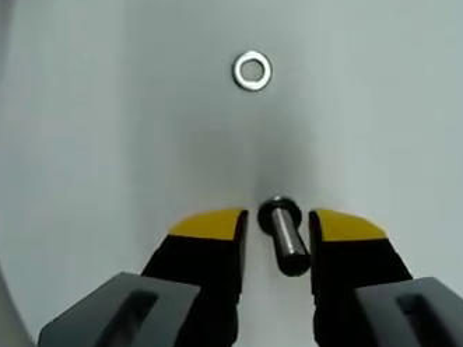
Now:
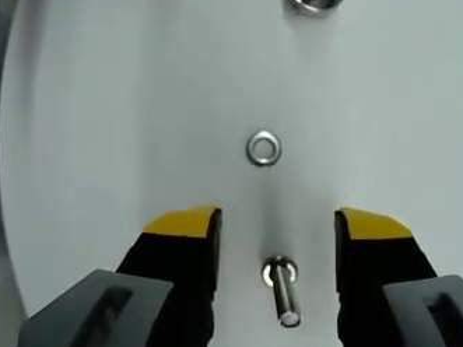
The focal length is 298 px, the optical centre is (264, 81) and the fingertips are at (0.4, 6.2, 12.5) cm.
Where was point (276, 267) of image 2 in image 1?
[274, 210]
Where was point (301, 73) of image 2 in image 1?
out of view
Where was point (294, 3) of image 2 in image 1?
out of view
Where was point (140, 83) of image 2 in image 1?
[117, 17]
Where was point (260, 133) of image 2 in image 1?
[248, 54]
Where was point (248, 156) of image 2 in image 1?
[236, 81]
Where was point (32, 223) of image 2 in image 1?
[11, 194]
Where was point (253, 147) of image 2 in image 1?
[241, 70]
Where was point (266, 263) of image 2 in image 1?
[263, 207]
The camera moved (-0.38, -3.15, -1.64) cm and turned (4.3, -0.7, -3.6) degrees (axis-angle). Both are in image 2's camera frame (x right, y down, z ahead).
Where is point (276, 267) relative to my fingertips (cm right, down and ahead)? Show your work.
Same point in image 1: (274, 210)
Lens distortion: too large to triangulate
Depth by eye ≈ 13.7 cm
Right of the camera ≈ 0.6 cm
Down from the camera ≈ 10.0 cm
From the fingertips = (right, down, depth) − fingertips = (0.6, 10.0, 13.7) − (0.4, 6.2, 12.5) = (0.2, 3.8, 1.2) cm
Would the fingertips close on that exact spot? no
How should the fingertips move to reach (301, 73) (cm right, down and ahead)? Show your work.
Same point in image 1: out of view, so can't triangulate
Depth by eye ≈ 17.3 cm
Right of the camera = (x − centre x) × depth / focal length = (301 − 264) × 17.3 / 298 = 2.1 cm
Down from the camera = (y − centre y) × depth / focal length = (73 − 81) × 17.3 / 298 = -0.5 cm
From the fingertips = (right, down, depth) − fingertips = (2.1, -0.5, 17.3) − (0.4, 6.2, 12.5) = (1.7, -6.7, 4.8) cm
Would the fingertips close on that exact spot? no
